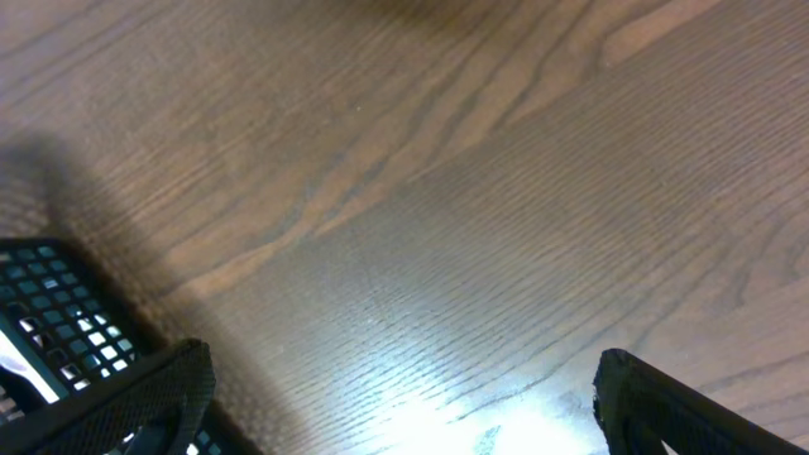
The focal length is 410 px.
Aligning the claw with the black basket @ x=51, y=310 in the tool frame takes 8.8 inches left and 3.3 inches down.
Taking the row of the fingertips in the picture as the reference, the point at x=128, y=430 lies below it.
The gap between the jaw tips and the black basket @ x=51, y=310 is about 10.8 inches.
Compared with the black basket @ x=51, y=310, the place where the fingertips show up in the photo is lower.
